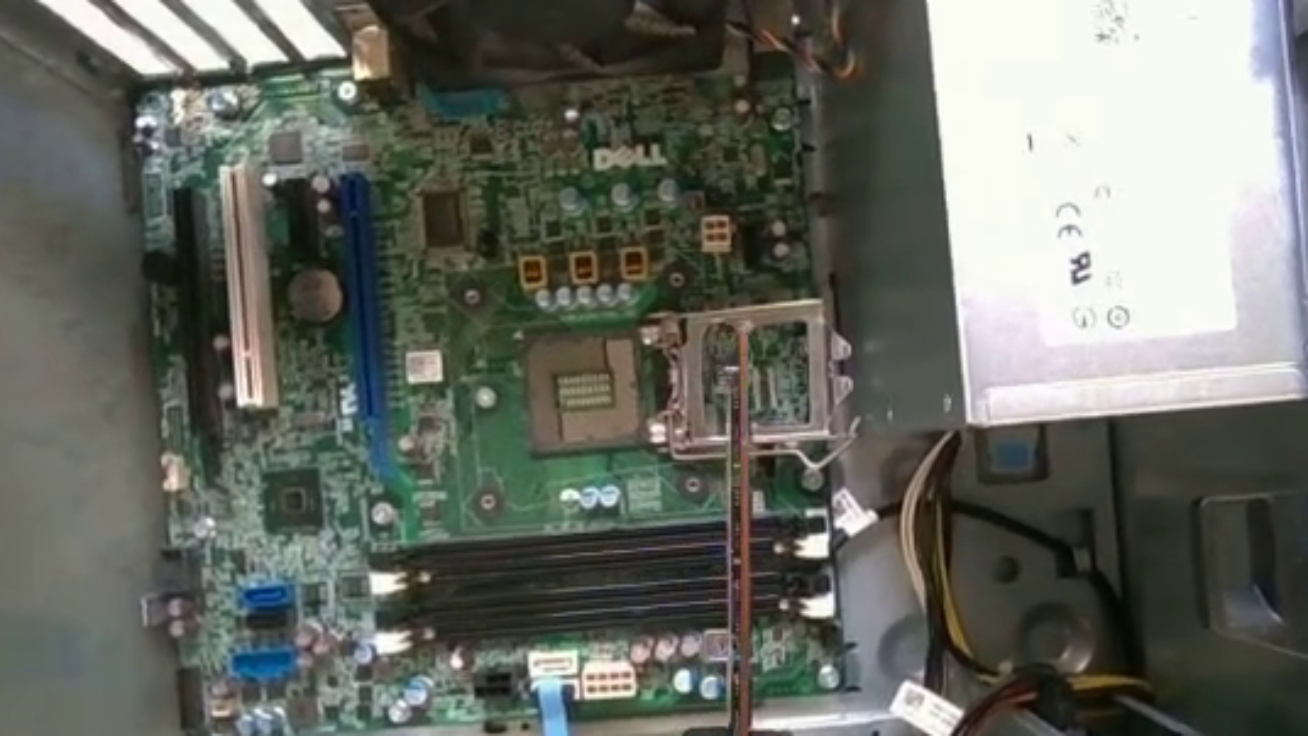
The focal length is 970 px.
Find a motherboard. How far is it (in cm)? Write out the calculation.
Position in the image: (451, 316)
Edges: (163, 408), (840, 394)
Size in pixels = sqrt((840 - 163)**2 + (408 - 394)**2) = 677 px
True size ~ 24.6 cm
Distance = focal length * true size / size in pixels = 970 * 24.6 / 677 = 35.2 cm
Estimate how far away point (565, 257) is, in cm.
35.2
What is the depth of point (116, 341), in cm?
33.8
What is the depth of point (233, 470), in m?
0.35
